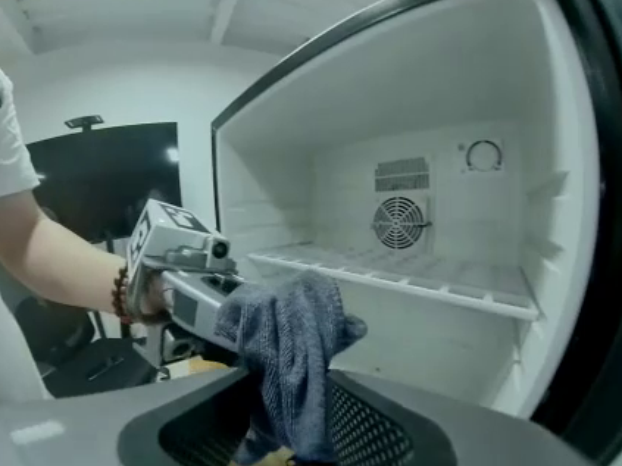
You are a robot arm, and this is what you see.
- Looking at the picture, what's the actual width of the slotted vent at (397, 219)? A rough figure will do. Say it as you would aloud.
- eight centimetres
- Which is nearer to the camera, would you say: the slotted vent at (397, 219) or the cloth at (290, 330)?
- the cloth
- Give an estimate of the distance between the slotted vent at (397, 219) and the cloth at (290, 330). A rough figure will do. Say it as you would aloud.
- twenty-nine centimetres
